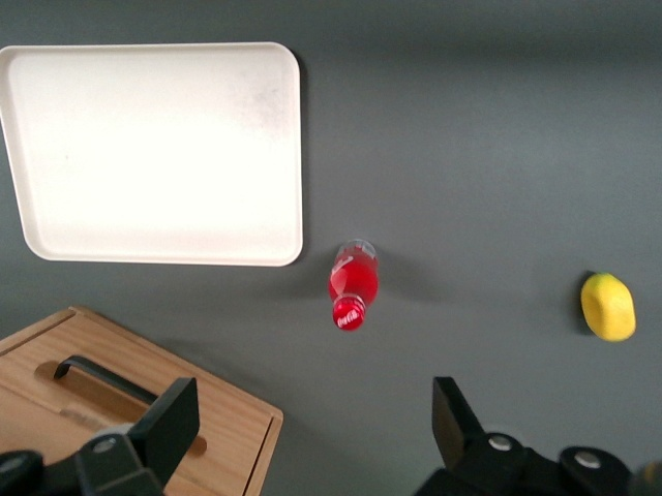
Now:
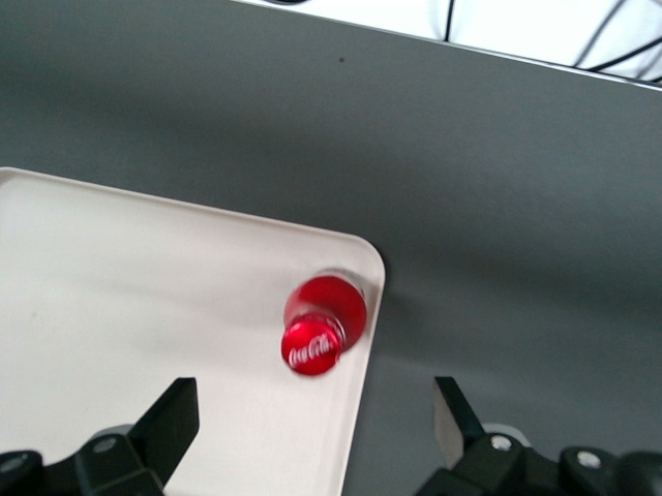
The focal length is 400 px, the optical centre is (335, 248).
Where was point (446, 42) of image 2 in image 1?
out of view
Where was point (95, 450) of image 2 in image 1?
on the gripper
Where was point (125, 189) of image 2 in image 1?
[100, 45]
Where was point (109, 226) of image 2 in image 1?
[97, 78]
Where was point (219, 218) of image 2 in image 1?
[173, 52]
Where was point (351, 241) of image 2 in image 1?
[271, 47]
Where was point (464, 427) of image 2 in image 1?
on the gripper
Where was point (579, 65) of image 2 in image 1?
out of view
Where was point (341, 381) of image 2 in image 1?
[288, 156]
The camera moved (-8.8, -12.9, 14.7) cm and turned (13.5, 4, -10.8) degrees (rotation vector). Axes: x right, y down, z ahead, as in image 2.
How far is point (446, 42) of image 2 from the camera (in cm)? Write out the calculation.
In image 1: out of view, so can't triangulate
Depth ~ 36.3 cm
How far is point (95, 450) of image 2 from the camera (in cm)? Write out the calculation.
In image 1: it moves with the camera, so can't triangulate
Depth ~ 9.4 cm
